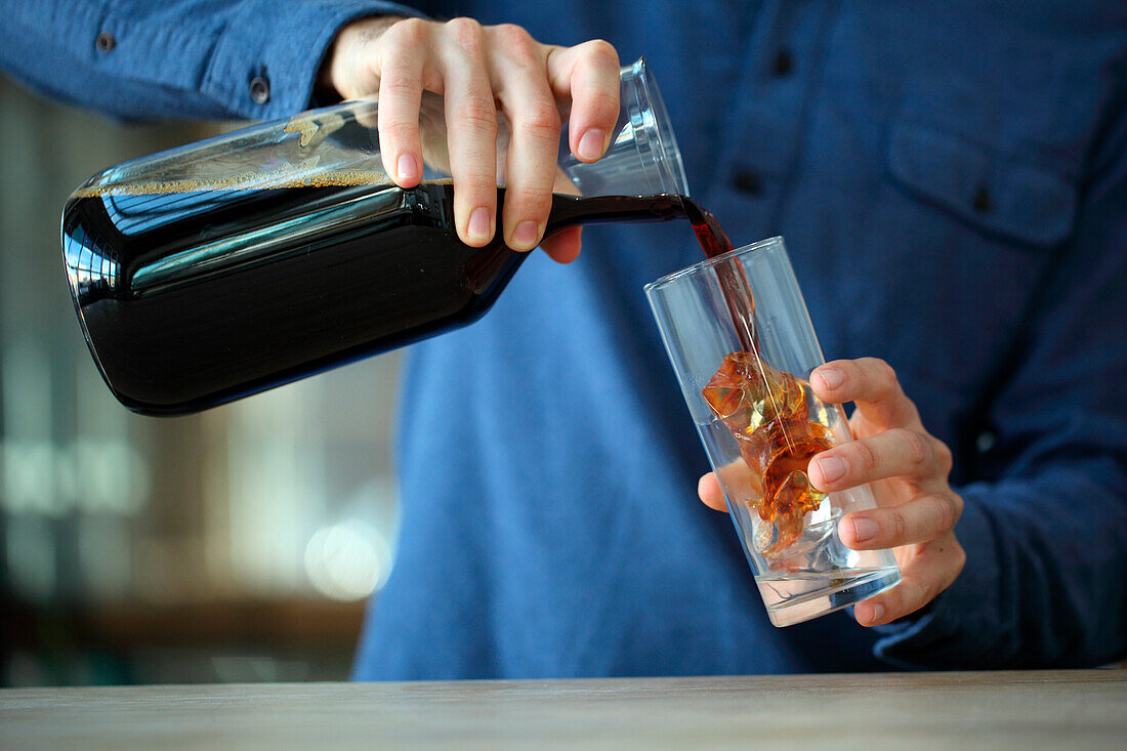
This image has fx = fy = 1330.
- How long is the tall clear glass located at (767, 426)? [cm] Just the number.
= 13.9
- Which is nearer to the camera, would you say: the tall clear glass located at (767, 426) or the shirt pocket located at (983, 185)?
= tall clear glass
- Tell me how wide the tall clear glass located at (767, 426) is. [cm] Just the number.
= 5.2
